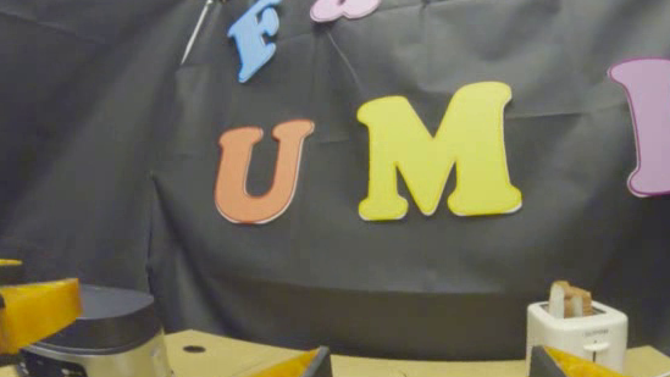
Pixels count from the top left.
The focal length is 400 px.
Point column 272, row 18 vs point column 460, row 38: is the first one farther from the camera?
Yes
Estimate how far from the lens point column 220, row 62 is.
125.5 cm
By what amount is point column 205, row 89 deeper than point column 616, row 328?
84.1 cm
Point column 126, row 281 closer than point column 200, row 353?
No
